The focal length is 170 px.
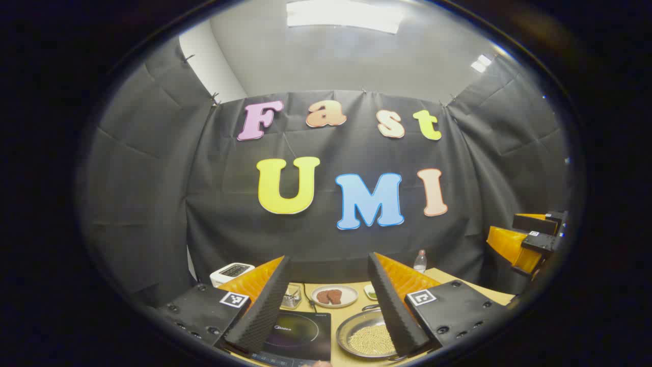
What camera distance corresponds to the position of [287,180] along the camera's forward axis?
0.883 metres

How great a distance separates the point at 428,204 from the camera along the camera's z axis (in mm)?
835

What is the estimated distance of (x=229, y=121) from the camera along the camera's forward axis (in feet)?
3.425

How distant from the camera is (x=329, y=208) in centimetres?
84.1

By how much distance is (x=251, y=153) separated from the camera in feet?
3.080

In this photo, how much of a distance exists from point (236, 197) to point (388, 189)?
0.866 meters

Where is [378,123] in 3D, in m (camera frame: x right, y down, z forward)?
(0.372, -0.501, 1.036)

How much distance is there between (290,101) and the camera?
112.7 cm

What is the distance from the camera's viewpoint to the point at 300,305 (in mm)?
521

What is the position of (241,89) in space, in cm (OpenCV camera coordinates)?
(-163.3, -208.0, 230.5)

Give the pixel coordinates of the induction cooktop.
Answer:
(298, 337)

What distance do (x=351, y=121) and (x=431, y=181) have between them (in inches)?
27.41

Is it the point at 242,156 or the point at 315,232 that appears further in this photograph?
the point at 242,156

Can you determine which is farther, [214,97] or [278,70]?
[278,70]

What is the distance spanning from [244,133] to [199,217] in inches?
28.16

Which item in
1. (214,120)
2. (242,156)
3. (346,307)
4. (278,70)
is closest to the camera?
(346,307)

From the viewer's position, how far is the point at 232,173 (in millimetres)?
878

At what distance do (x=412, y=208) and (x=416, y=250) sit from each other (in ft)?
0.957
